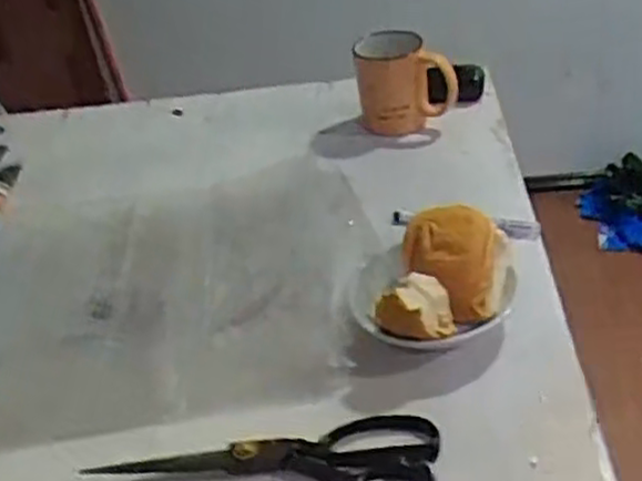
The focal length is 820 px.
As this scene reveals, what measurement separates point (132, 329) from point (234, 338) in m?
0.085

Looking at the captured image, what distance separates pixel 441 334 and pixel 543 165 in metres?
1.417

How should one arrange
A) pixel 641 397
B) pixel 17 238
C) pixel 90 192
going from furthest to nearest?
pixel 641 397
pixel 90 192
pixel 17 238

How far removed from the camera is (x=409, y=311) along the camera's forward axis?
0.589m

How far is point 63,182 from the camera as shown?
1.056 m

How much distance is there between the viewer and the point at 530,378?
59.9 centimetres

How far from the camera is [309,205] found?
0.788m

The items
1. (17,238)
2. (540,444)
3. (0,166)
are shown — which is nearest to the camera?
(540,444)

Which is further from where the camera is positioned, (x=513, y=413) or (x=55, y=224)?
(x=55, y=224)

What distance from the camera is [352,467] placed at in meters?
0.549

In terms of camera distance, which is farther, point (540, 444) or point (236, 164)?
point (236, 164)

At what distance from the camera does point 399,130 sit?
89.0 cm

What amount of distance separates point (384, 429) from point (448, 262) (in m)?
0.136

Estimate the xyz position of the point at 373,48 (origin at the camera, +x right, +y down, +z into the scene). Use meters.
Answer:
(0.054, -0.200, 0.852)

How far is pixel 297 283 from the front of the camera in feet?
2.273

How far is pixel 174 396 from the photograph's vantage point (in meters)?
0.627

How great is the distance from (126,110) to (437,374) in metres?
0.577

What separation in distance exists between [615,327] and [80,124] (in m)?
1.182

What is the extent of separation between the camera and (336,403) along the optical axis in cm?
60.5

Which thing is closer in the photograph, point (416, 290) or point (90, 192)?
point (416, 290)

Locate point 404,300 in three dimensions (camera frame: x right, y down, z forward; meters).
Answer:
(0.060, 0.044, 0.593)

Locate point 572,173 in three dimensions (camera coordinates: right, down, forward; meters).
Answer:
(0.611, -0.163, 1.974)

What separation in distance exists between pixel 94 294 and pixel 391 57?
38.3 centimetres
